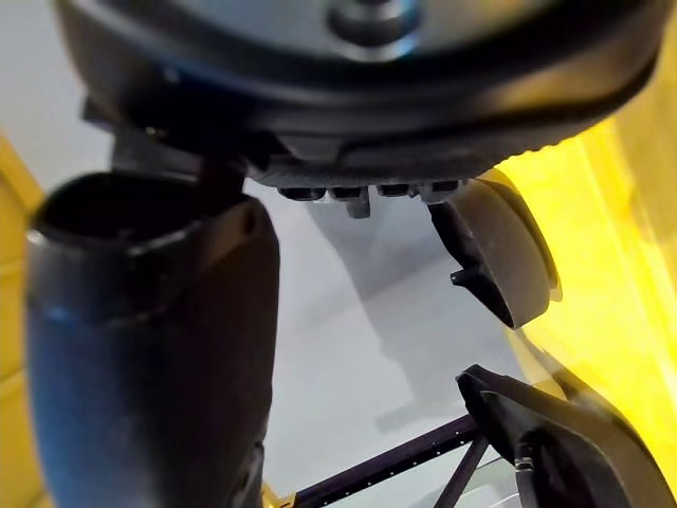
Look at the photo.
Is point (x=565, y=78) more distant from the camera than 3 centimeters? Yes.
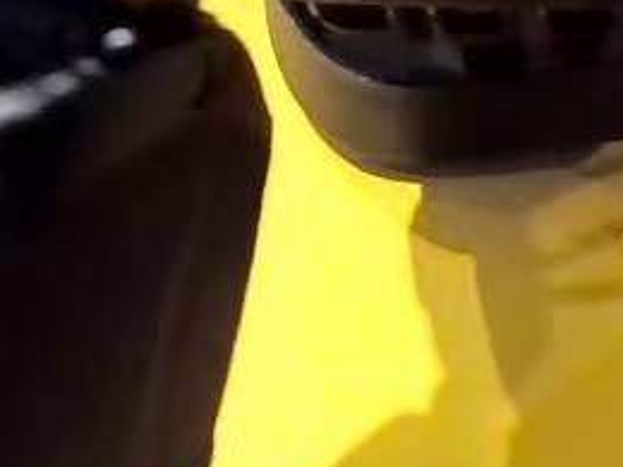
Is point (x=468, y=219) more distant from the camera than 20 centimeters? No.
